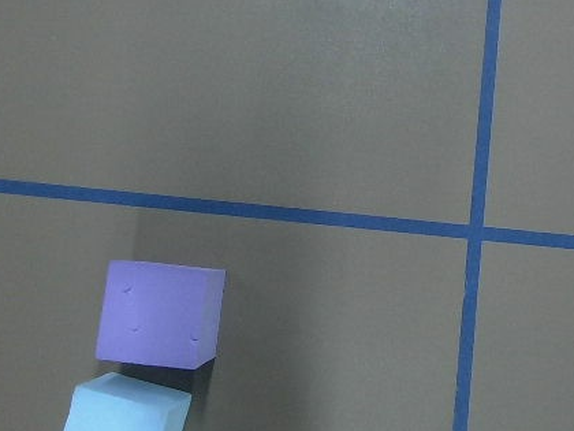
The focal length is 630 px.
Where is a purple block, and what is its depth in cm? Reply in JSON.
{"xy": [160, 309], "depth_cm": 38.3}
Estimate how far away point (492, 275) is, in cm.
44.4
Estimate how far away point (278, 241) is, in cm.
44.7
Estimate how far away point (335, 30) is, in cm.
46.5
